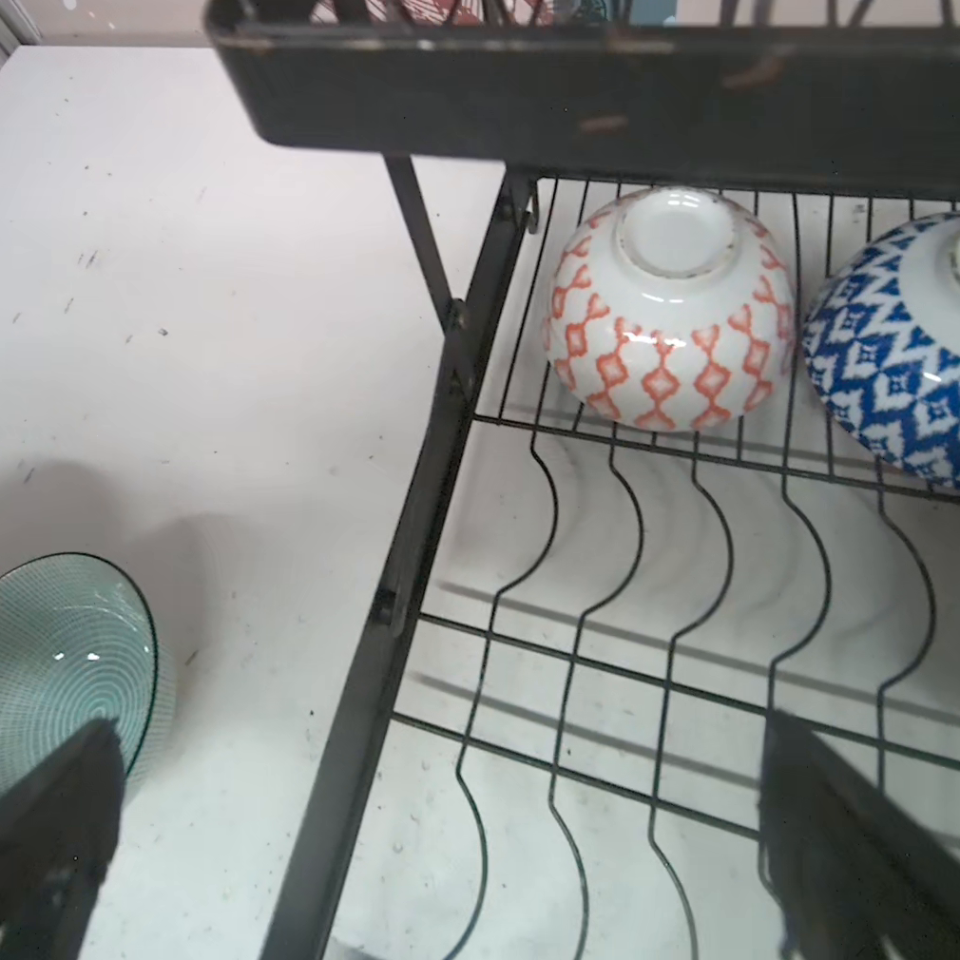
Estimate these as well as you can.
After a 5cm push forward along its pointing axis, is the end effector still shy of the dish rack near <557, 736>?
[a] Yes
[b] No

a

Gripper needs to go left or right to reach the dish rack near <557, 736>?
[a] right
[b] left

a

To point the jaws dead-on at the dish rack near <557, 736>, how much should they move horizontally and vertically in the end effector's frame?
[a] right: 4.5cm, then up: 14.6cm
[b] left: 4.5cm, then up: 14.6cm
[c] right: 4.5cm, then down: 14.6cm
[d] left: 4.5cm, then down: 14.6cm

c

